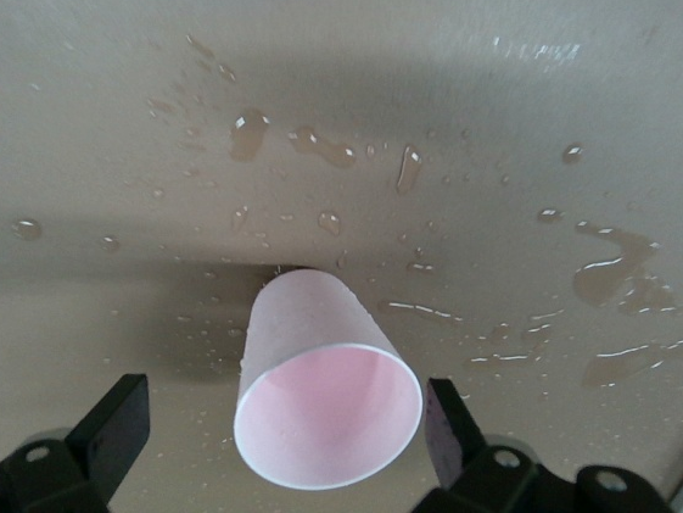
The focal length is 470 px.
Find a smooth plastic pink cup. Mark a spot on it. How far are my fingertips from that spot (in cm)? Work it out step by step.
Where the fingertips would meet: pixel (288, 404), depth ~ 16.4 cm
Smooth plastic pink cup: pixel (307, 428), depth ~ 22.1 cm
Ahead = object depth - fingertip depth = 22.1 - 16.4 = 5.7 cm
Right of the fingertips ~ 0.5 cm
Down from the fingertips ~ 3.3 cm
Straight-line distance = sqrt(ahead**2 + right**2 + down**2) = sqrt(5.7**2 + 0.5**2 + 3.3**2) = 6.6 cm
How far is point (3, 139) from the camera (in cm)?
20.7
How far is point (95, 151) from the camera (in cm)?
21.5
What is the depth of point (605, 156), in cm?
26.1
